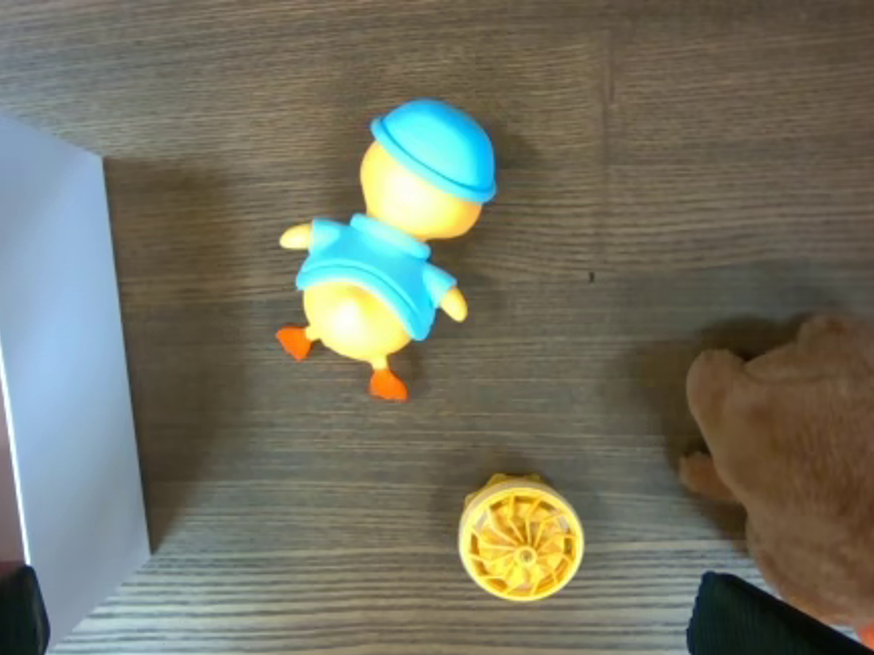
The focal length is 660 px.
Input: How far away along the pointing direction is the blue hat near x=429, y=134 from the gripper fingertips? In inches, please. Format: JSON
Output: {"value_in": 7.1}
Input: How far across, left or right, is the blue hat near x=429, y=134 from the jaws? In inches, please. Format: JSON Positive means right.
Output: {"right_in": 0.8}
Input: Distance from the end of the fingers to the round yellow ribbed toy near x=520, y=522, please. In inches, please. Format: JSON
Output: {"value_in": 7.4}
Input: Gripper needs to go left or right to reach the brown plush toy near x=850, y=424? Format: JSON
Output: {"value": "right"}
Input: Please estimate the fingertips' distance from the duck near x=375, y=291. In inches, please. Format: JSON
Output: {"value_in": 6.3}
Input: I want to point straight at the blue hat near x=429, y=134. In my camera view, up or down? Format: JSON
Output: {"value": "up"}
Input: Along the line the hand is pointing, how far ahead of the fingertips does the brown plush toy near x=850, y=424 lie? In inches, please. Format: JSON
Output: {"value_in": 4.2}
